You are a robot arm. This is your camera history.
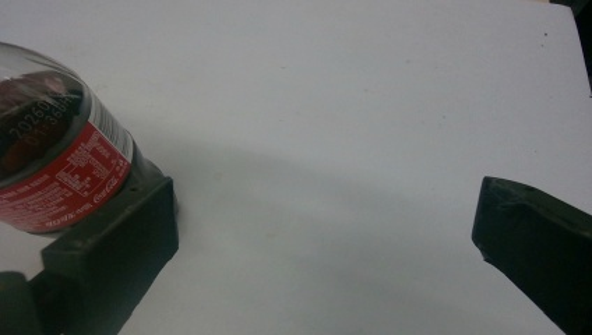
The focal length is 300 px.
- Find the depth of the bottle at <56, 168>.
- 109 millimeters
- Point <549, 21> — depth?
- 279 millimeters
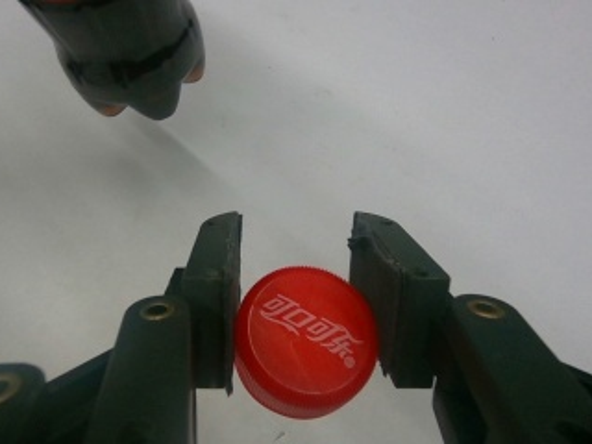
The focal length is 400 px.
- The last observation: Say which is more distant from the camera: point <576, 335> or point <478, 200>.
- point <478, 200>
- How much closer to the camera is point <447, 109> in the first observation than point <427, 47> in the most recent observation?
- 41 millimeters
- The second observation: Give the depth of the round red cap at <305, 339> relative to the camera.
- 69 millimeters
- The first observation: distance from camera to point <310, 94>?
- 248 millimeters
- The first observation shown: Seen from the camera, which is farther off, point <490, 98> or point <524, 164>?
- point <490, 98>
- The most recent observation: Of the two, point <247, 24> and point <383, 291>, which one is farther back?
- point <247, 24>
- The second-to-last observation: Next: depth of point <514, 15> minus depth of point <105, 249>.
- 226 millimeters
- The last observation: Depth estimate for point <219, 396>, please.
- 178 millimeters
